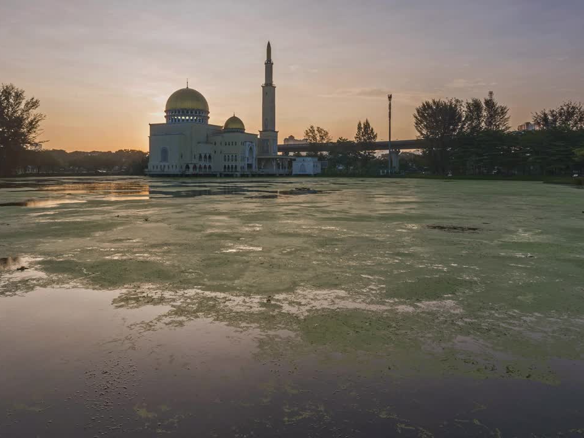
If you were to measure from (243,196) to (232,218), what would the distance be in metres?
14.0

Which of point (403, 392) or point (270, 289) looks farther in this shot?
point (270, 289)

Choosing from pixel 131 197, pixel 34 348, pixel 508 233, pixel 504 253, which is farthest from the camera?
pixel 131 197

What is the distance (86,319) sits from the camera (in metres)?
6.08

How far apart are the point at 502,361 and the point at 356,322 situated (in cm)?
179

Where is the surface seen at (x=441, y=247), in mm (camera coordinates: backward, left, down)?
(-11506, -3680, 696)

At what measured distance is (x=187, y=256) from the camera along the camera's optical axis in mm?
10349

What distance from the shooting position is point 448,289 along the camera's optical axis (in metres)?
7.54

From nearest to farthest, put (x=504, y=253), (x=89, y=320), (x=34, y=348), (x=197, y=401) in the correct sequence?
(x=197, y=401) → (x=34, y=348) → (x=89, y=320) → (x=504, y=253)

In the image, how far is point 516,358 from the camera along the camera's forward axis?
4835 mm

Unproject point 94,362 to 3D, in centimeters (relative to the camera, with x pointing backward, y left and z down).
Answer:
(-466, 198, 144)

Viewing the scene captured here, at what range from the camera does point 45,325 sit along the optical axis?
581cm

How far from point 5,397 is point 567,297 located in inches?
288

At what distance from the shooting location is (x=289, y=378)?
438cm

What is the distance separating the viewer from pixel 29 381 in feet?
13.9

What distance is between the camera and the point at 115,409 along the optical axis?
149 inches

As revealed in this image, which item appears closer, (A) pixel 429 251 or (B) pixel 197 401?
(B) pixel 197 401

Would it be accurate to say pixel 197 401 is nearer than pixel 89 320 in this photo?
Yes

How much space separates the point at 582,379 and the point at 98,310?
19.0 ft

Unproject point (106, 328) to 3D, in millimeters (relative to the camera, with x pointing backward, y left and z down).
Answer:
(-5720, 2283, 1342)

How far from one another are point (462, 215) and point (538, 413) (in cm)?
1687

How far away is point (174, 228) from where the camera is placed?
49.5 ft

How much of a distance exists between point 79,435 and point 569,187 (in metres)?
54.2
